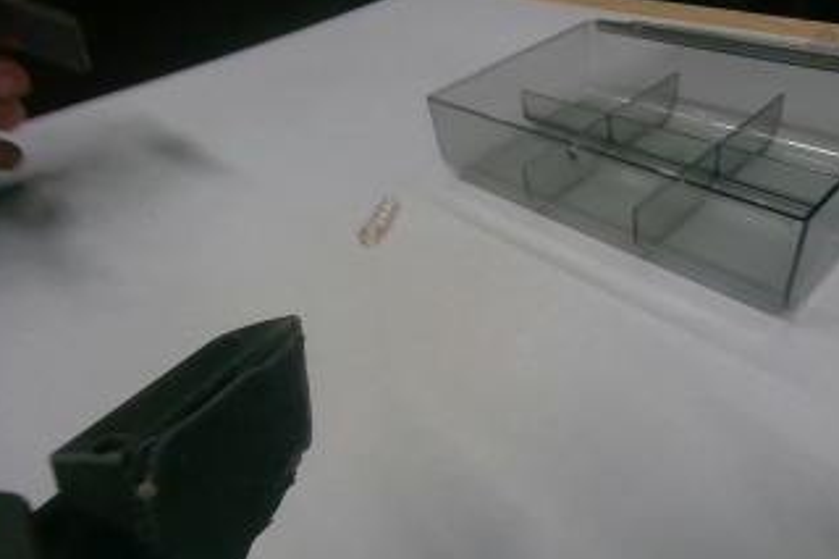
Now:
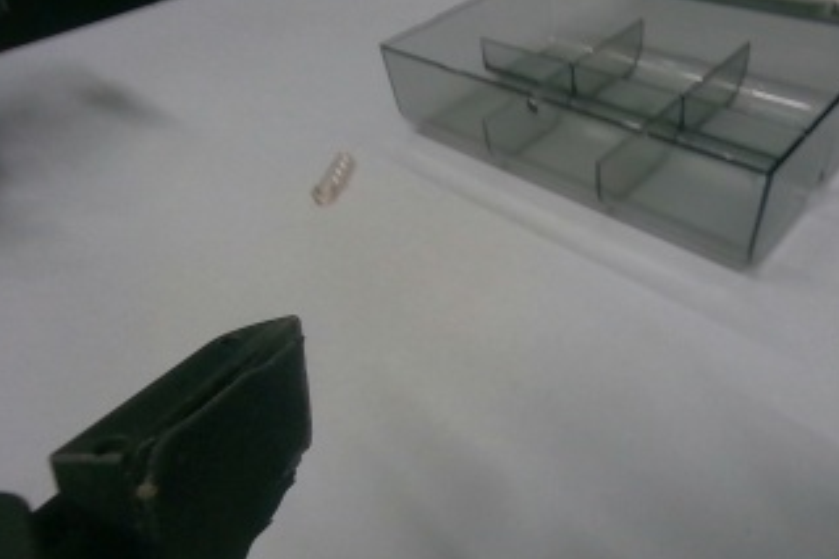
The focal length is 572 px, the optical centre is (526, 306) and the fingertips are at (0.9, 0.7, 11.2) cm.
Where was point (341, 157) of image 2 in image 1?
[386, 201]
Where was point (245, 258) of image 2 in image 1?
[289, 295]
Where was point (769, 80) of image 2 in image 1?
[803, 129]
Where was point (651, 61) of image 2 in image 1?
[685, 112]
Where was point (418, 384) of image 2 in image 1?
[445, 416]
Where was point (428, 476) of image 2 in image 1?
[445, 503]
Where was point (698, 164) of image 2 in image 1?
[733, 210]
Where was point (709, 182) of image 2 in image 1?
[744, 228]
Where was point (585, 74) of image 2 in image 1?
[622, 124]
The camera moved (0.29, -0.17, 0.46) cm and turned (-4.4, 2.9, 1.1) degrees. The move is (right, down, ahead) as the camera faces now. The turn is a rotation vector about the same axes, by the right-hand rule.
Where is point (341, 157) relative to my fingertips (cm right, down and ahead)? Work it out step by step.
Same point in image 1: (386, 201)
Lens distortion: small
With the camera's turn undone = (386, 201) rotated by (4.4, -2.9, -1.1) degrees = (350, 156)
Shift in x = 350 - 341 = 9 px, too small to triangulate
Depth ≈ 27.8 cm
Right of the camera = (x - centre x) * depth / focal length = (341 - 526) * 27.8 / 572 = -9.0 cm
Down from the camera = (y - centre y) * depth / focal length = (157 - 306) * 27.8 / 572 = -7.2 cm
Offset = (right, down, depth) - fingertips = (-9.0, -7.2, 27.8) - (0.9, 0.7, 11.2) = (-9.9, -7.9, 16.6) cm
Between the fingers? no
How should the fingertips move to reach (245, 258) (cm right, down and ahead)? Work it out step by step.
Same point in image 1: (289, 295)
Lens distortion: small
With the camera's turn undone = (289, 295) rotated by (4.4, -2.9, -1.1) degrees = (253, 255)
Shift in x = 253 - 245 = 8 px, too small to triangulate
Depth ≈ 23.5 cm
Right of the camera = (x - centre x) * depth / focal length = (245 - 526) * 23.5 / 572 = -11.5 cm
Down from the camera = (y - centre y) * depth / focal length = (258 - 306) * 23.5 / 572 = -2.0 cm
Offset = (right, down, depth) - fingertips = (-11.5, -2.0, 23.5) - (0.9, 0.7, 11.2) = (-12.4, -2.7, 12.3) cm
Between the fingers? no
